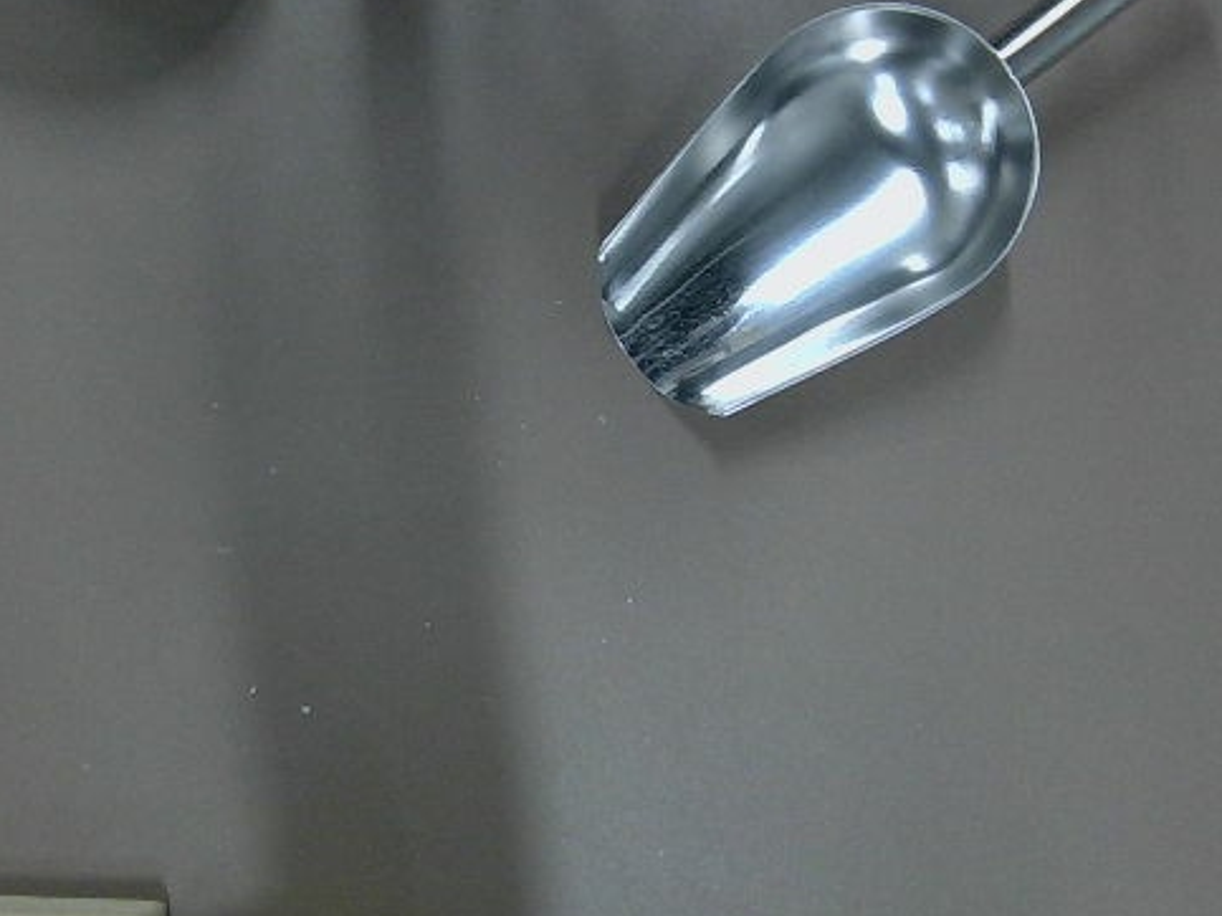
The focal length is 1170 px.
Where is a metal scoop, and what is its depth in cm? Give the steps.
Location: (826, 203)
Edges: (846, 11), (1034, 199)
Apparent size = √((1034 - 846)² + (199 - 11)²) = 266 px
Physical size ≈ 8.3 cm
Depth = focal length · physical size / apparent size = 1170 · 8.3 / 266 = 36.5 cm
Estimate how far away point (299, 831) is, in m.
0.405
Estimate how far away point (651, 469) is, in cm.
40.4
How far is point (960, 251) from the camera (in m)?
0.368
